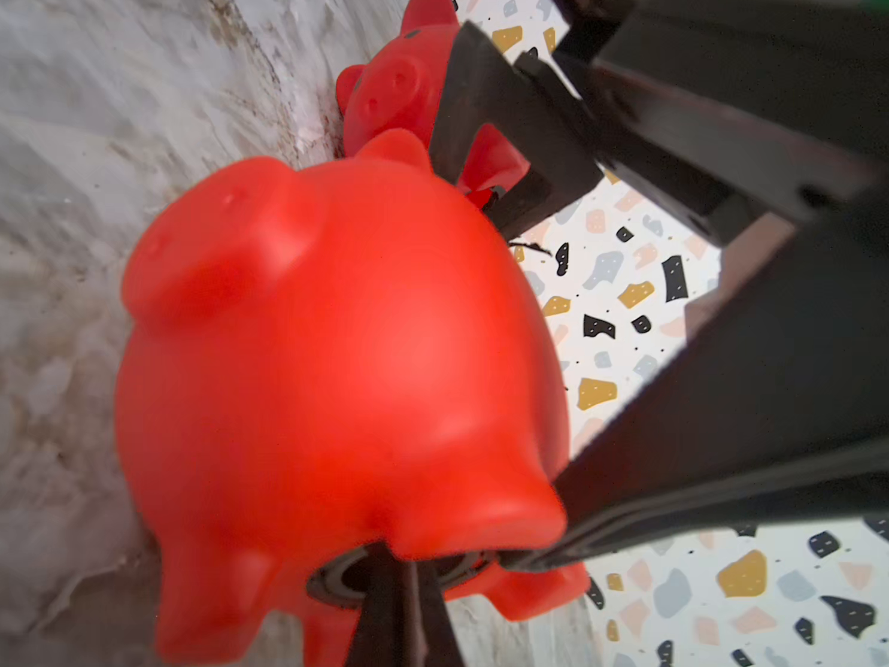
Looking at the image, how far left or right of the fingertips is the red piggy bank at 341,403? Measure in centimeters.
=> left by 1.0
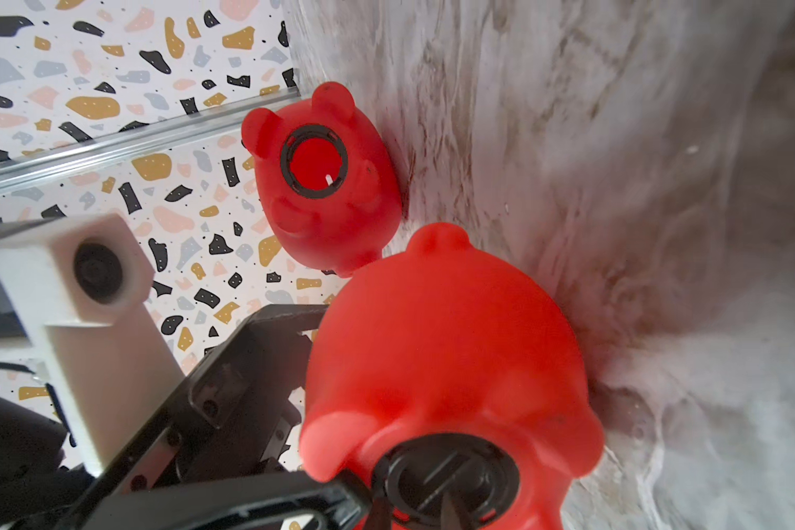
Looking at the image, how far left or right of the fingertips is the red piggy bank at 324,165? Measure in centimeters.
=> left by 6.4
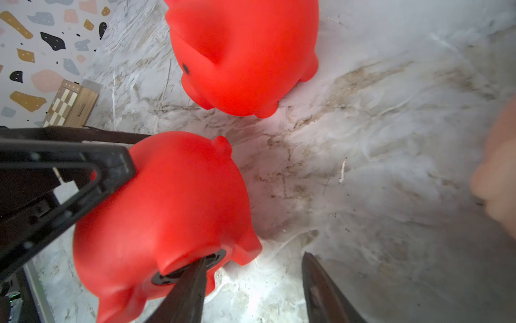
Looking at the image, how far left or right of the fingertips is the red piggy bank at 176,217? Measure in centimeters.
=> left by 3.9
